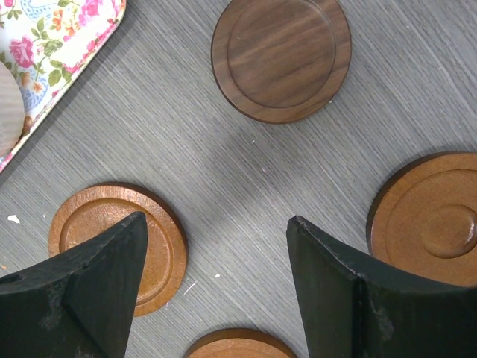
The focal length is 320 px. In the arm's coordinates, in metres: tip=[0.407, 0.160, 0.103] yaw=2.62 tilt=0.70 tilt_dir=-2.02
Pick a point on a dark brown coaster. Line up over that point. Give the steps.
Dark brown coaster: at (282, 39)
Going straight down, the gripper lands at: (225, 186)
Gap right in the image ≈ 0.037 m
Gap up in the image ≈ 0.098 m
Image right, in the arm's axes = (cos(yaw), sin(yaw)) = (cos(2.62), sin(2.62)) = (-0.867, 0.498)
Image up, in the arm's axes = (-sin(yaw), cos(yaw)) = (-0.498, -0.867)
Move = gap right * image right + gap up * image up = 0.037 * (-0.867, 0.498) + 0.098 * (-0.498, -0.867) = (-0.081, -0.067) m
Goal = tip + move = (0.407, 0.160) + (-0.081, -0.067) = (0.326, 0.093) m
Distance to move = sqrt((-0.081)^2 + (-0.067)^2) = 0.105 m
Lined up to begin with (within 0.02 m)? 0.105 >= 0.02, so no
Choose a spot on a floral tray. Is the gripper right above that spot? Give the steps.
Floral tray: at (45, 35)
Going straight down, the gripper lands at: (225, 186)
Gap right in the image ≈ -0.124 m
Gap up in the image ≈ 0.106 m
Image right, in the arm's axes = (cos(yaw), sin(yaw)) = (cos(2.62), sin(2.62)) = (-0.867, 0.498)
Image up, in the arm's axes = (-sin(yaw), cos(yaw)) = (-0.498, -0.867)
Move = gap right * image right + gap up * image up = -0.124 * (-0.867, 0.498) + 0.106 * (-0.498, -0.867) = (0.055, -0.154) m
Goal = tip + move = (0.407, 0.160) + (0.055, -0.154) = (0.462, 0.006) m
Distance to move = sqrt(0.055^2 + (-0.154)^2) = 0.164 m
Lined up (within 0.02 m)? 0.164 >= 0.02, so no
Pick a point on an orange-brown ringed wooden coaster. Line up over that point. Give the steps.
Orange-brown ringed wooden coaster: at (102, 204)
Going straight down, the gripper lands at: (225, 186)
Gap right in the image ≈ -0.091 m
Gap up in the image ≈ -0.014 m
Image right, in the arm's axes = (cos(yaw), sin(yaw)) = (cos(2.62), sin(2.62)) = (-0.867, 0.498)
Image up, in the arm's axes = (-sin(yaw), cos(yaw)) = (-0.498, -0.867)
Move = gap right * image right + gap up * image up = -0.091 * (-0.867, 0.498) + (-0.014) * (-0.498, -0.867) = (0.086, -0.033) m
Goal = tip + move = (0.407, 0.160) + (0.086, -0.033) = (0.493, 0.127) m
Distance to move = sqrt(0.086^2 + (-0.033)^2) = 0.092 m
Lined up to begin with (within 0.02 m)? 0.092 >= 0.02, so no
